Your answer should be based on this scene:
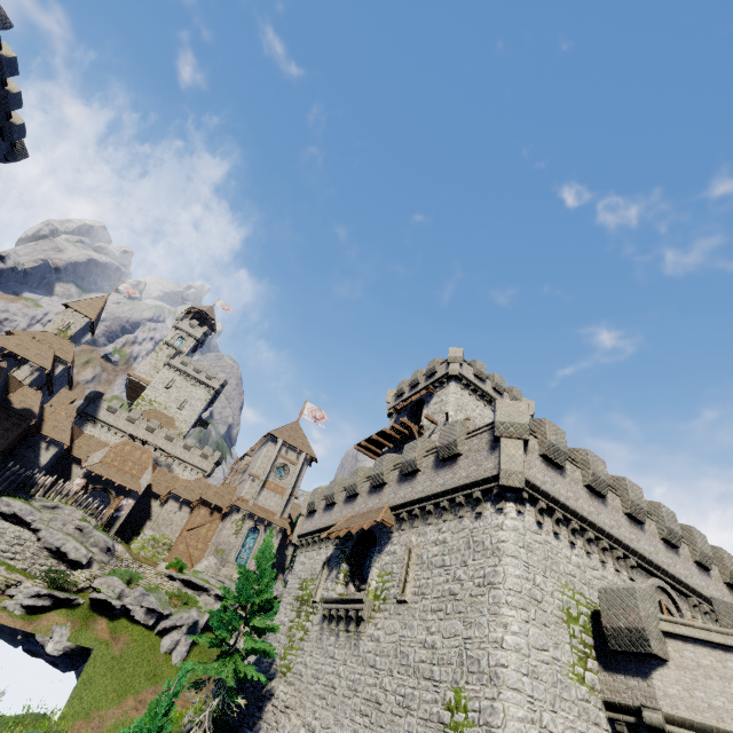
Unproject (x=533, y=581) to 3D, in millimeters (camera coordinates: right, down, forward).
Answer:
(5780, 7448, 12711)

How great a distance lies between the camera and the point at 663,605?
15.5 m

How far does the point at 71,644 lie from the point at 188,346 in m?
59.4

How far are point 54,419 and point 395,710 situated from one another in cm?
4397

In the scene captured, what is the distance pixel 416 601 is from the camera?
1518cm

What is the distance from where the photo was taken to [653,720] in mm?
10680

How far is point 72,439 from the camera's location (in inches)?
1634

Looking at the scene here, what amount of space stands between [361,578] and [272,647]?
5.44m

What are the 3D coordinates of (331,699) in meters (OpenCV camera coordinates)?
(-1.54, 14.67, 16.16)

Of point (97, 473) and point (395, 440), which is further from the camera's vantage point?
point (97, 473)

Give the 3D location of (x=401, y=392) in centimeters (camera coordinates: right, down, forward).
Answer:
(378, 279, 3969)

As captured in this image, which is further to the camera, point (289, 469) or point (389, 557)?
point (289, 469)

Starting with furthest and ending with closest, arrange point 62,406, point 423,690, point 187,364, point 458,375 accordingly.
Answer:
point 187,364, point 62,406, point 458,375, point 423,690

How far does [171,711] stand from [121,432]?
52.6 meters

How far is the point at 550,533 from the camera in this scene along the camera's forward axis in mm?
14406

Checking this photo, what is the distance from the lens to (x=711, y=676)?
36.6 ft

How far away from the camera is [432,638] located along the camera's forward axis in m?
13.5

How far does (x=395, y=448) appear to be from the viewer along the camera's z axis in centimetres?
3531

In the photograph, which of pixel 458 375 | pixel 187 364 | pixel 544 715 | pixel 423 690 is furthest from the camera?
pixel 187 364

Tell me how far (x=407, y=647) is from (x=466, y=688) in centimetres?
332

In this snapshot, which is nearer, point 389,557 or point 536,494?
point 536,494

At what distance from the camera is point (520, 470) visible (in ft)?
47.0

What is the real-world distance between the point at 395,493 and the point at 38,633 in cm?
2233
